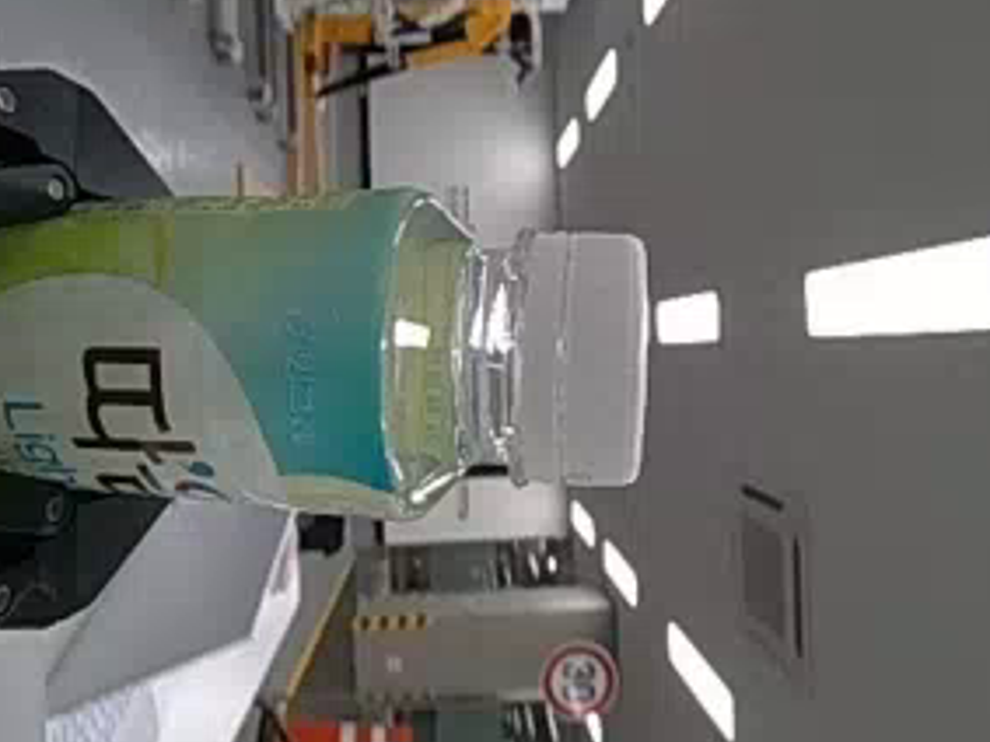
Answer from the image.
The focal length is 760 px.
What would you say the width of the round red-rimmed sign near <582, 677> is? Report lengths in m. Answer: Looks like 0.44 m.
